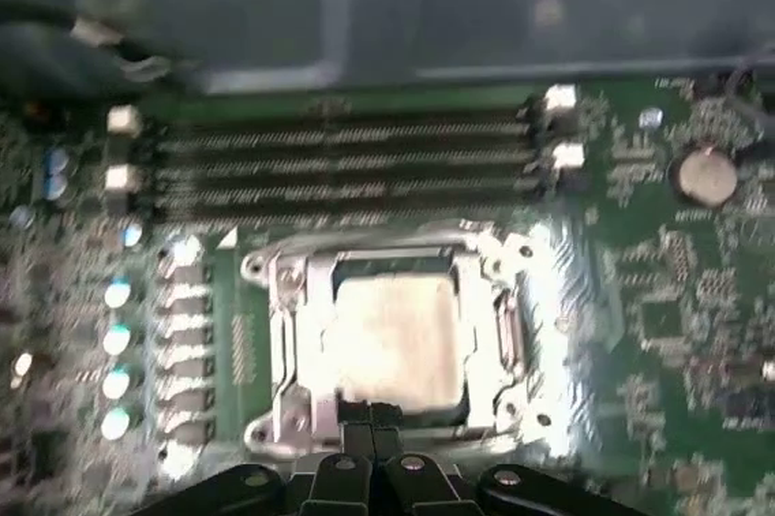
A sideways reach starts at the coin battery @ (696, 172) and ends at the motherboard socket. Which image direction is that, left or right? Left.
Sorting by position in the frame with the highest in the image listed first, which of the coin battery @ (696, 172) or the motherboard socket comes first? The coin battery.
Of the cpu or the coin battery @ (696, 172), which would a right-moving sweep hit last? The coin battery.
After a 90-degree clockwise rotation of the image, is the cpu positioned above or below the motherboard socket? Below.
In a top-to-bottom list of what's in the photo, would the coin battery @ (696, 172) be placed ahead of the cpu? Yes.
